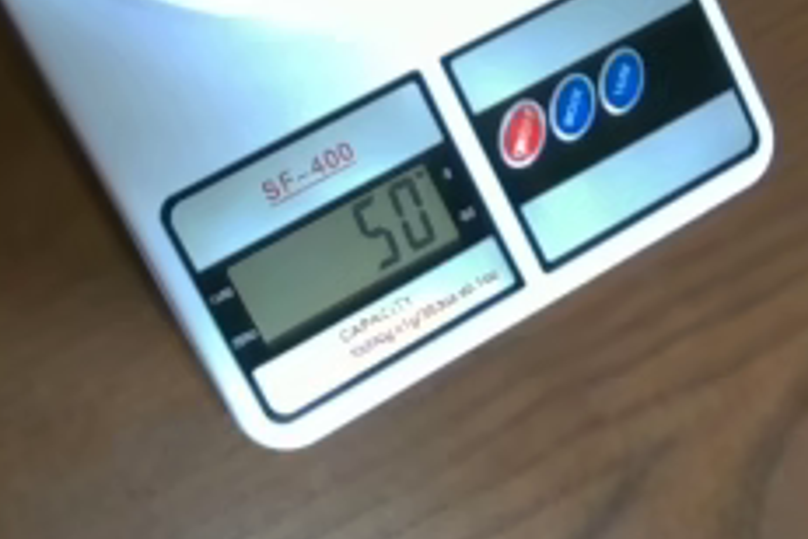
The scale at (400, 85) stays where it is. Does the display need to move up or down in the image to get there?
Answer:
Up.
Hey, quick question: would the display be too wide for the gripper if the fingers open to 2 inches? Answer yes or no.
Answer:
No.
